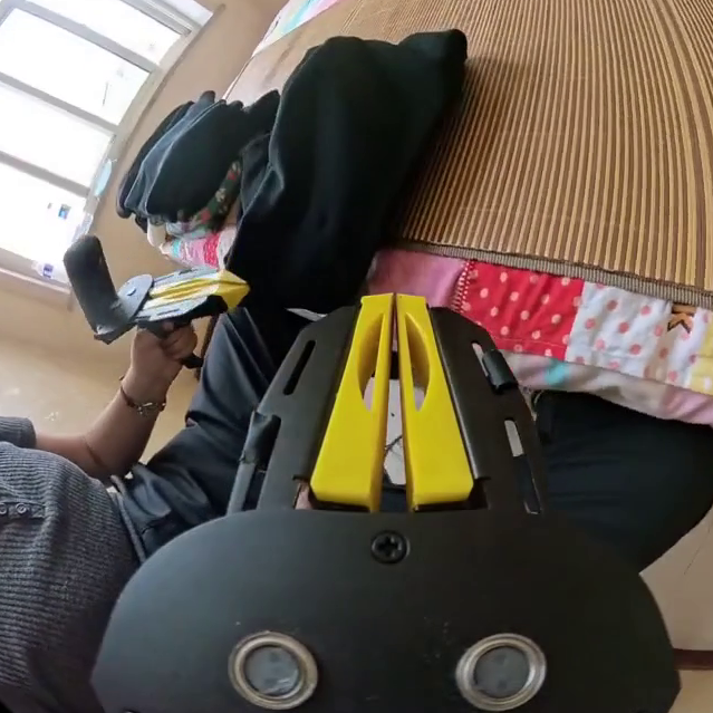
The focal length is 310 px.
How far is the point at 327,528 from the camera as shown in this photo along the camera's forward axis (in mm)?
53

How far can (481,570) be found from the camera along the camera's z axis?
0.147 feet

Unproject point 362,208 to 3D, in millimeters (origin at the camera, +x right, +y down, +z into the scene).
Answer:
(4, -165, 323)

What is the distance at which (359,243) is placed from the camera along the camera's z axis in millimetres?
347

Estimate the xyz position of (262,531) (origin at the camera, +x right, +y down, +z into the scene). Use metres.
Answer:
(-0.018, 0.033, 0.053)

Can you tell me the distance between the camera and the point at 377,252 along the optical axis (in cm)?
36.6

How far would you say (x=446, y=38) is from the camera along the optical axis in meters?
0.249

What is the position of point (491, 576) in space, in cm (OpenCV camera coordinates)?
(2.2, 3.9, 4.4)

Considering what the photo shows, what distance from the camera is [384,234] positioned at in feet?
1.173

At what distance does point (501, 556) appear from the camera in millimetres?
46

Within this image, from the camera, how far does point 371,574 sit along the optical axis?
4.7cm

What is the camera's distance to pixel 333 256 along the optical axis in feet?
1.139
